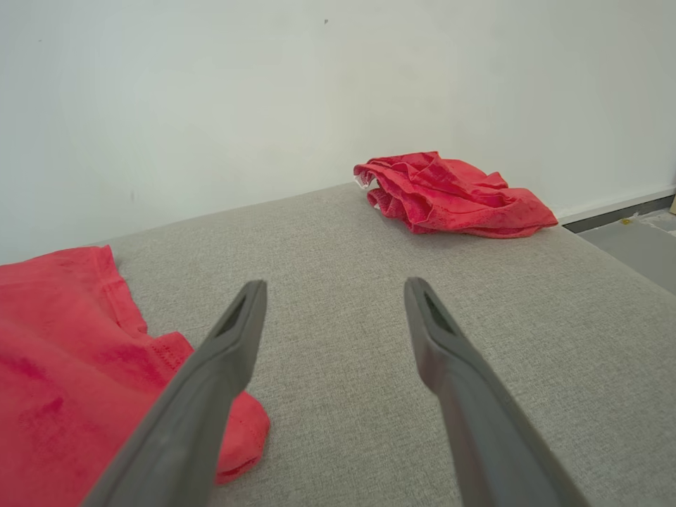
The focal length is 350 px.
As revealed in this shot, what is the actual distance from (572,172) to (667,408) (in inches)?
31.72

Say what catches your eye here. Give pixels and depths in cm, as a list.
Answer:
- garment (24, 338): 22.3 cm

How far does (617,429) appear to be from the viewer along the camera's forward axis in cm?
16.5

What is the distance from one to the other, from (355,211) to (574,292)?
228mm

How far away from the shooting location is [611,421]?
169mm

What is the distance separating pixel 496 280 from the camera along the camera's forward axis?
10.63 inches

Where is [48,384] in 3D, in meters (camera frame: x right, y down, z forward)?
(-0.175, 0.079, 0.202)

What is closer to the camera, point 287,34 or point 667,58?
point 287,34

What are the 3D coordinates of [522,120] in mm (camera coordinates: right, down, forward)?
(384, -278, 730)

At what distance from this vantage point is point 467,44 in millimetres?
634

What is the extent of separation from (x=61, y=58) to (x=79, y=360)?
1.651 feet

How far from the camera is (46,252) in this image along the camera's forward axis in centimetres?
60.5

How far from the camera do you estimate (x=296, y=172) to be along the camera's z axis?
2.149 ft

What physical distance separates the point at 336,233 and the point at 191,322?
0.527ft

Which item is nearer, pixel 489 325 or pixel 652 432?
pixel 652 432

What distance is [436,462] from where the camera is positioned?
16.3cm

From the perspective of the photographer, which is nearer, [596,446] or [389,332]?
[596,446]

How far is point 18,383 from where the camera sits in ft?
0.666
